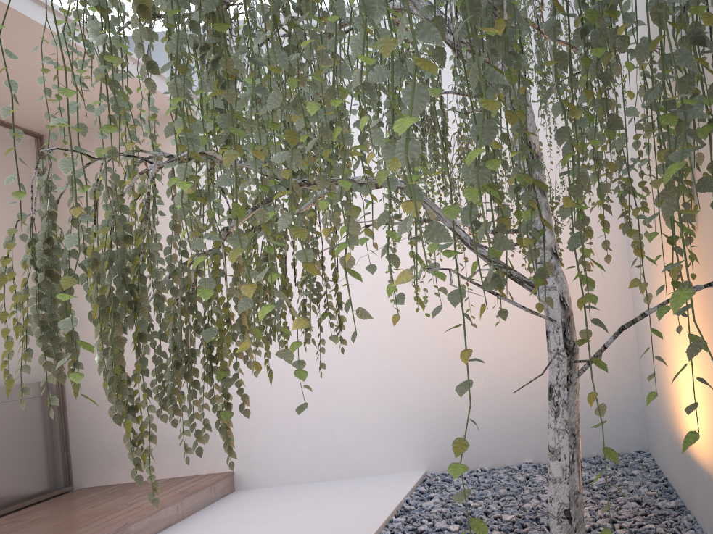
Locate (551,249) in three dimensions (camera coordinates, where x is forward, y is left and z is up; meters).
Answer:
(1.60, -0.52, 0.05)

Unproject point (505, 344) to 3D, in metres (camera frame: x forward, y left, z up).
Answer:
(3.92, -0.97, -0.51)

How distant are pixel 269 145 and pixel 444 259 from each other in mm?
2691

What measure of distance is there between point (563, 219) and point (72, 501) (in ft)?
13.7

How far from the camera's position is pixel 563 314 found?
1559mm

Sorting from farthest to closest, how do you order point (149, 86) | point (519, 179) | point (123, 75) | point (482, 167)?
point (123, 75), point (149, 86), point (519, 179), point (482, 167)

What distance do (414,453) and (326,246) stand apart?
1.53 m

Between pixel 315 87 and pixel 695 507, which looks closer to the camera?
pixel 315 87

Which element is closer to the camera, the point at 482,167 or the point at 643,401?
the point at 482,167

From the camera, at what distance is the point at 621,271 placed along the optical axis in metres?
3.72

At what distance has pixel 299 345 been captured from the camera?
1.38 metres

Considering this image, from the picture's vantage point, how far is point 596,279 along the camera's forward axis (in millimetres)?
3769

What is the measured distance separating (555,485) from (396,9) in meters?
1.51

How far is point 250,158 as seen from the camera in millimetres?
2559

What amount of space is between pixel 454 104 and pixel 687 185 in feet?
8.05

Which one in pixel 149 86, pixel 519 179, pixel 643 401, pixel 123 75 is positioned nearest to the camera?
pixel 519 179

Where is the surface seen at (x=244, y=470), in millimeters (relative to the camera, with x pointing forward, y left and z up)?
(4408, 718, -1386)

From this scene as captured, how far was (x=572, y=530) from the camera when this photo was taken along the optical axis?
4.88 ft

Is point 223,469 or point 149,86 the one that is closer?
point 149,86

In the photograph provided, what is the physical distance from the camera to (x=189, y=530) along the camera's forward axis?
11.8 ft

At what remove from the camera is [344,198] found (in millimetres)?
4346

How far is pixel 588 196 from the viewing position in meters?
3.83

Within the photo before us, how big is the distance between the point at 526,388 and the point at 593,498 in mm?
1092
